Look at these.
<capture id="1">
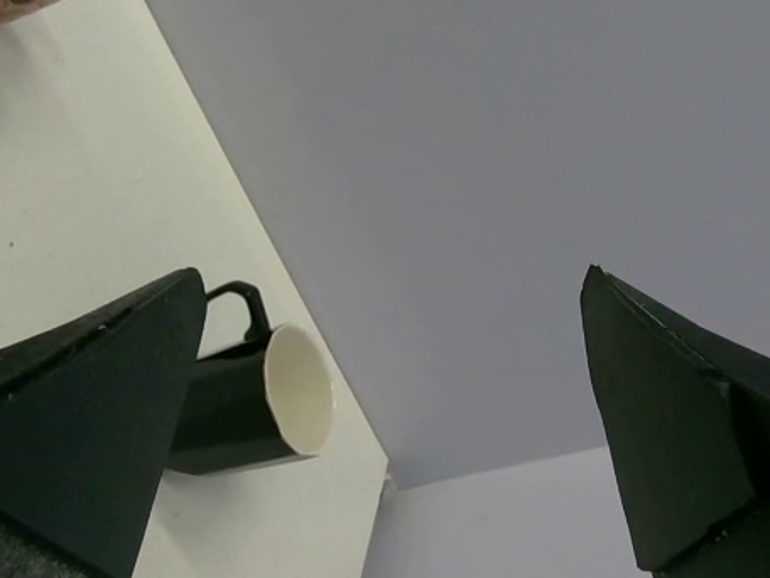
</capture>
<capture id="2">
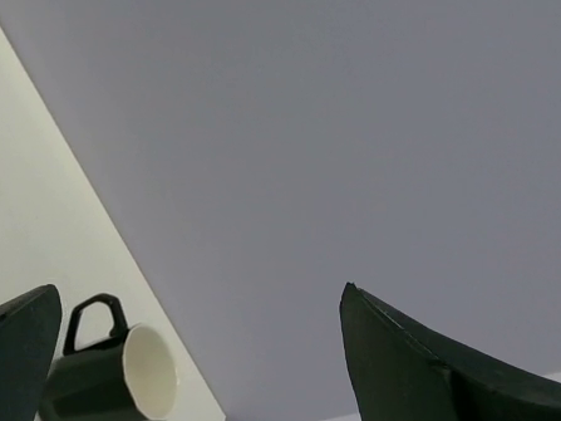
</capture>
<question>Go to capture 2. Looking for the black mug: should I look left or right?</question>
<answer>Left.</answer>
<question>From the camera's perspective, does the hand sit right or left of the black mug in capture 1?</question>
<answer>Right.</answer>
